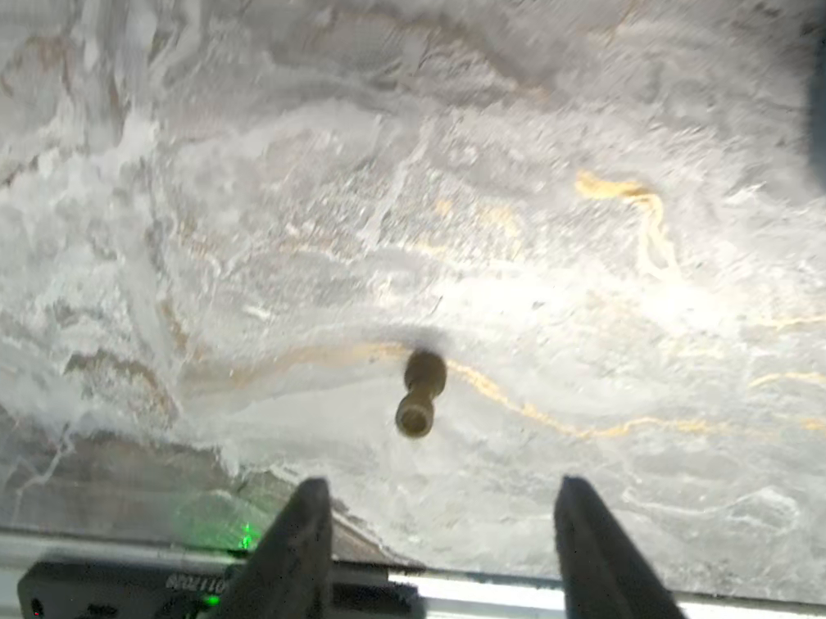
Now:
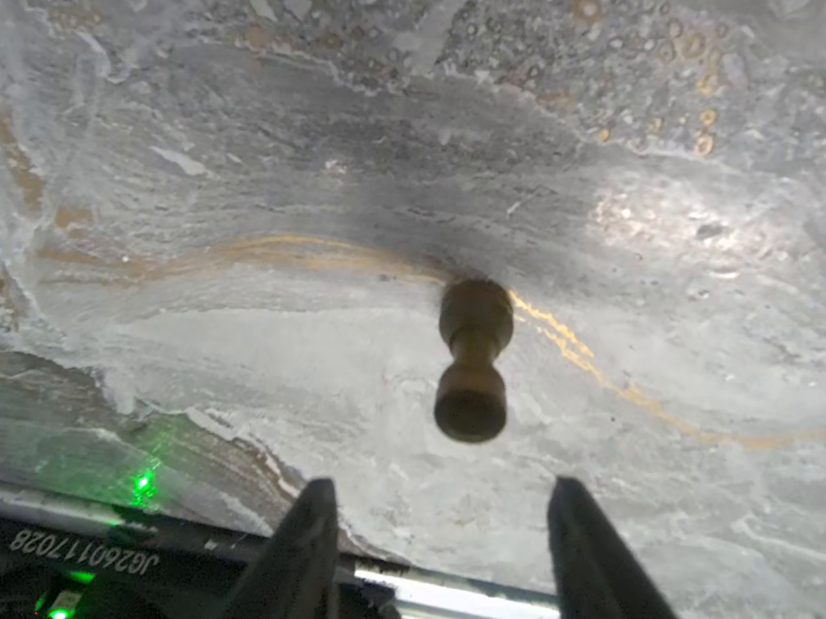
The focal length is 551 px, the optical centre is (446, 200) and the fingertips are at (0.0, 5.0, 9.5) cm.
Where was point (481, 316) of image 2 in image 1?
[423, 371]
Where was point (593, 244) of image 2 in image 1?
[480, 322]
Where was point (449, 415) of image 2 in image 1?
[402, 423]
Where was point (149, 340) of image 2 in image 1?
[246, 422]
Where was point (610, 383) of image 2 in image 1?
[513, 406]
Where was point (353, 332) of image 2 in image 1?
[361, 396]
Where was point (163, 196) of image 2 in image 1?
[249, 333]
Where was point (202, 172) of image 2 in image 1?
[269, 316]
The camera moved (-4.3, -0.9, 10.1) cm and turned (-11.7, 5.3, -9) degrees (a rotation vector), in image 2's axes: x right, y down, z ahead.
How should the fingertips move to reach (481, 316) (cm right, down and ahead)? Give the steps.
Same point in image 1: (423, 371)
Lens distortion: small
Corrected for the turn = (423, 371) rotated by (11.7, -5.3, 9) degrees = (356, 246)
Shift in x = 356 - 481 = -125 px
Pixels from centre = 356 - 446 = -90 px
Depth = (focal length * move right - pixels from centre * move ahead) / shift = (551 * (-4.3) - (-90) * 10.1) / (-125) = (-2369.3 - (-909)) / (-125) = -1460.3 / (-125) = 11.7 cm
Right of the camera ~ 0.7 cm
Down from the camera ~ 2.3 cm
Offset = (right, down, depth) - fingertips = (0.7, 2.3, 11.7) - (0.0, 5.0, 9.5) = (0.7, -2.7, 2.2) cm
Between the fingers? no
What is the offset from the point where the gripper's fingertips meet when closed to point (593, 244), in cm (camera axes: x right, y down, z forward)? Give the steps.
Same point in image 1: (480, 322)
Lens distortion: small
Corrected for the turn = (480, 322) rotated by (11.7, -5.3, 9) degrees = (418, 208)
Shift in x = 418 - 593 = -175 px
Pixels from centre = 418 - 446 = -28 px
Depth = (focal length * move right - pixels from centre * move ahead) / shift = (551 * (-4.3) - (-28) * 10.1) / (-175) = (-2369.3 - (-282.8)) / (-175) = -2086.5 / (-175) = 11.9 cm
Right of the camera = (x - centre x) * depth / focal length = (593 - 446) * 11.9 / 551 = 3.2 cm
Down from the camera = (y - centre y) * depth / focal length = (244 - 200) * 11.9 / 551 = 1.0 cm
Offset = (right, down, depth) - fingertips = (3.2, 1.0, 11.9) - (0.0, 5.0, 9.5) = (3.2, -4.0, 2.4) cm
Between the fingers? no
